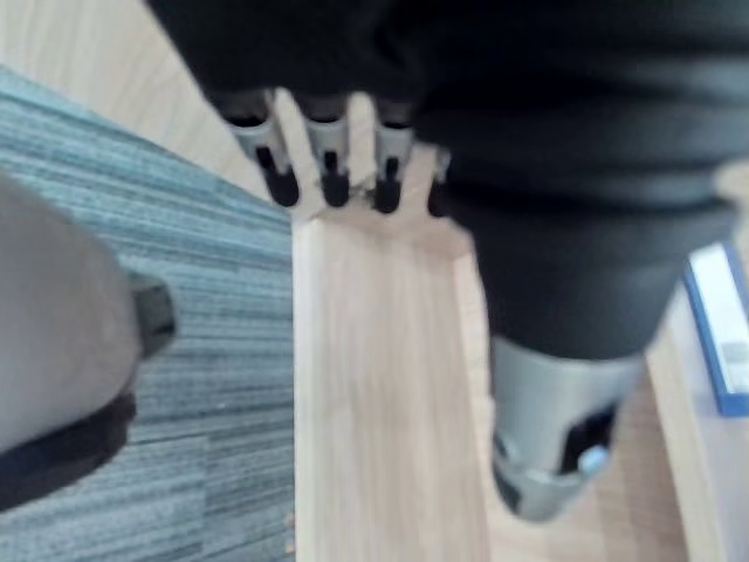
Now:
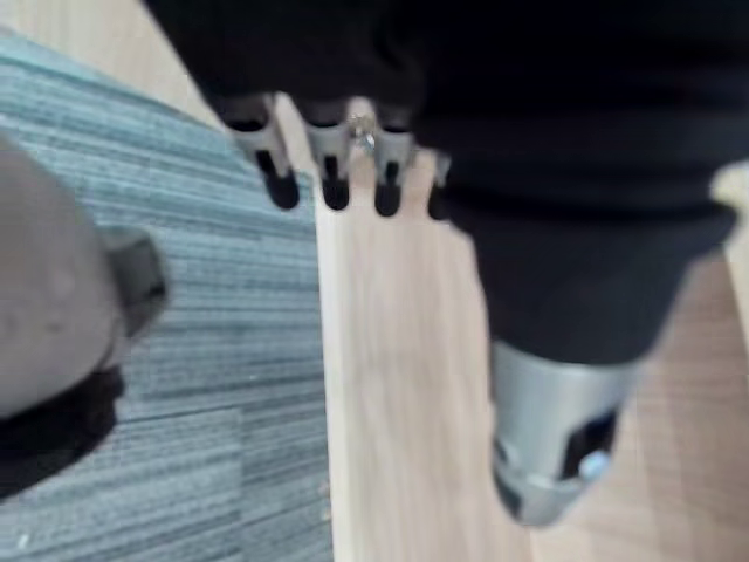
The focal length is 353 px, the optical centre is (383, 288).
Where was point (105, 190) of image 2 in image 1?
[89, 220]
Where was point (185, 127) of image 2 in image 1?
[171, 164]
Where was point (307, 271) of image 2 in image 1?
[281, 301]
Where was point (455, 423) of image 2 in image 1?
[421, 452]
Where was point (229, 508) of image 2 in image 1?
[191, 539]
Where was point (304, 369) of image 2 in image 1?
[274, 397]
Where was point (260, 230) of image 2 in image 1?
[238, 261]
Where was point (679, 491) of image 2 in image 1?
[626, 515]
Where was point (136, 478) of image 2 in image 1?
[97, 506]
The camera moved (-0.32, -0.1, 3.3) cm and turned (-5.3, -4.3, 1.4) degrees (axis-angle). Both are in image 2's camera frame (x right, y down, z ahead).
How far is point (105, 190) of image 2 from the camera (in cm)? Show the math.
Match in image 1: (89, 220)
Lens distortion: small
With the camera's turn undone = (89, 220) rotated by (5.3, 4.3, -1.4) degrees = (124, 197)
Shift in x = 124 - 105 = 19 px
Pixels from centre = 124 - 383 = -259 px
Depth = (focal length · move right - pixels from centre · move ahead) / shift = (353 · (-0.32) - (-259) · 3.3) / 19 = (-112.96 - (-854.7)) / 19 = 741.74 / 19 = 39.0 cm
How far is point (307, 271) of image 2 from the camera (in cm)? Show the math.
Match in image 1: (281, 301)
Lens distortion: small
With the camera's turn undone = (281, 301) rotated by (5.3, 4.3, -1.4) degrees = (309, 270)
Shift in x = 309 - 307 = 2 px, too small to triangulate
Estimated depth ≈ 52.2 cm
